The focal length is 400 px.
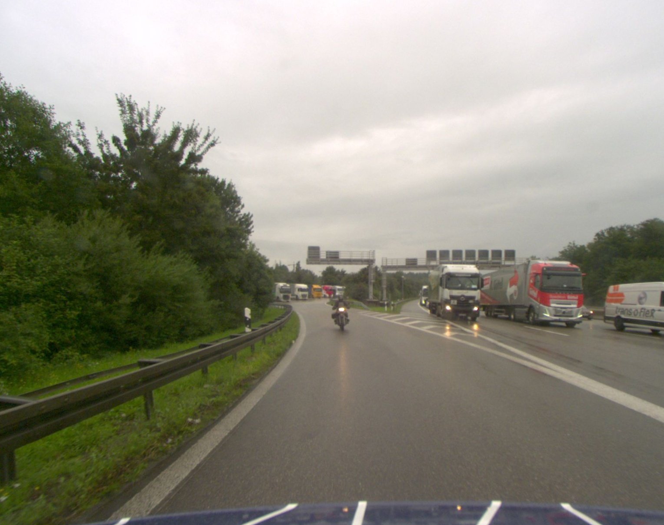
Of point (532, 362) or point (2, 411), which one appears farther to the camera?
point (532, 362)

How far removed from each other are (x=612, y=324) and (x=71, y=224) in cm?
2678

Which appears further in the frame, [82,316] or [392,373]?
[82,316]

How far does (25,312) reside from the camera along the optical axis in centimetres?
894

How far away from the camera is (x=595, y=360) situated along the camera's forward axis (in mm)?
9544

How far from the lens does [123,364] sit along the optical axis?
10767mm

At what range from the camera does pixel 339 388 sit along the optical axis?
724cm

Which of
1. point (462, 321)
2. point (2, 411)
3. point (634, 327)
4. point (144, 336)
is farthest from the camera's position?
point (462, 321)

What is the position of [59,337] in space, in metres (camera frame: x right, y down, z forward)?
(-7.23, 2.05, 11.12)

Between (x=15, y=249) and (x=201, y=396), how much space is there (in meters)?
8.49

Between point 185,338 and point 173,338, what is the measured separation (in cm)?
181

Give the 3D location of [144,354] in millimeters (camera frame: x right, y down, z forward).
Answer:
(-6016, 3046, 13209)

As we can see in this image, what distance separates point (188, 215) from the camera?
68.0 feet

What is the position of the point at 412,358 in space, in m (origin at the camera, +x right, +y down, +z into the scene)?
(2.20, 2.56, 10.16)

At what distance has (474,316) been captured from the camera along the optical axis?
84.9ft

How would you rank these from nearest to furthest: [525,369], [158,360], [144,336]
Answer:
[525,369]
[158,360]
[144,336]

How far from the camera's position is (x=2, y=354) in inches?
306

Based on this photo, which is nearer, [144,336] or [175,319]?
[144,336]

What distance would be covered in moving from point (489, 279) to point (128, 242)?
93.9 feet

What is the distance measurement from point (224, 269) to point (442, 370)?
1913cm

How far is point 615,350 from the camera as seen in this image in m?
11.5

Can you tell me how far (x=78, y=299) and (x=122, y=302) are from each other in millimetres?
2640

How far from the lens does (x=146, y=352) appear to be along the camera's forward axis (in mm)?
15615
